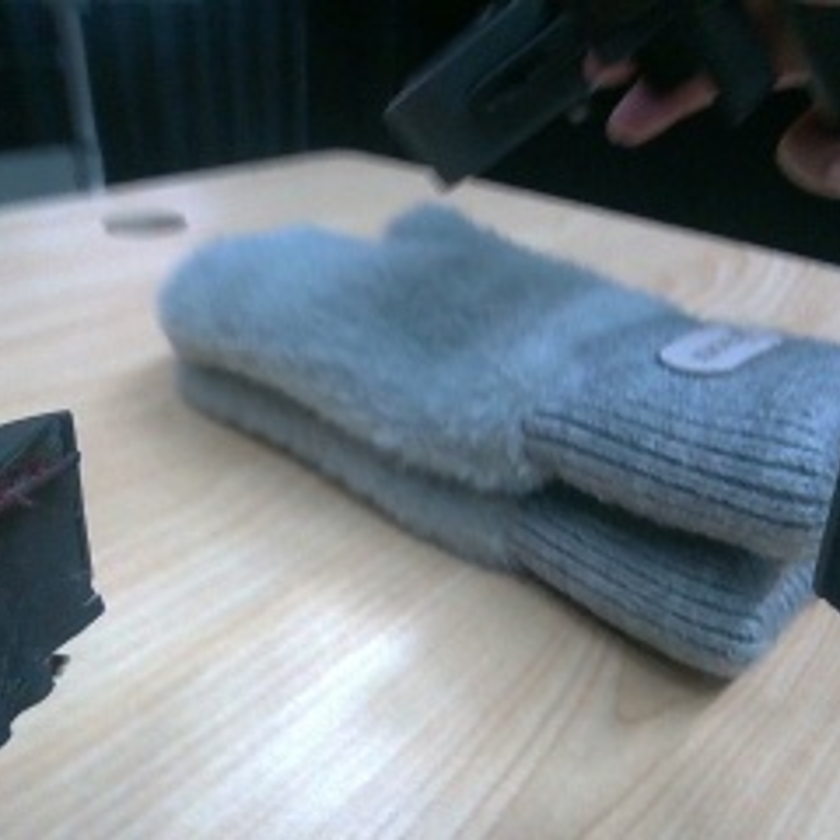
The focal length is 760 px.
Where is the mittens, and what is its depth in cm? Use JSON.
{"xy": [481, 376], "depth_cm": 19.3}
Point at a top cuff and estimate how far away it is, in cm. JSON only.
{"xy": [719, 351], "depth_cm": 17.6}
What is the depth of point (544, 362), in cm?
19.0
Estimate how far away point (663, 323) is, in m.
0.197
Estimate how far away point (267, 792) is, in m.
0.143
